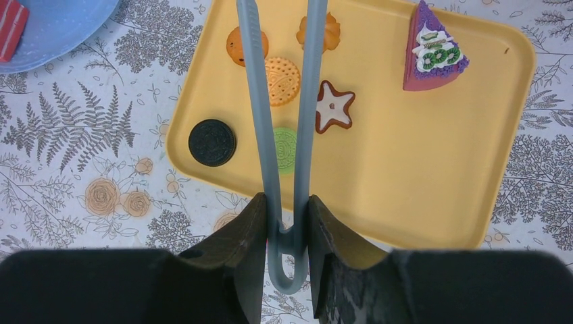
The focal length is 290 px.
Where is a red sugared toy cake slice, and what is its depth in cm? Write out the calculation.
Pixel: (436, 60)
Opposite edges: (407, 44), (460, 49)
Apparent size = √((460 - 407)² + (49 - 44)²) = 53 px
Physical size ≈ 4.6 cm
Distance from the camera = focal length × physical size / apparent size = 290 × 4.6 / 53 = 25.2 cm
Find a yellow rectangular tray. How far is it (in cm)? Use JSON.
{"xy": [409, 169], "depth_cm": 27.2}
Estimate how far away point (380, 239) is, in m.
0.267
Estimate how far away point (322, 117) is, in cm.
27.4
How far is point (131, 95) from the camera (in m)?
0.310
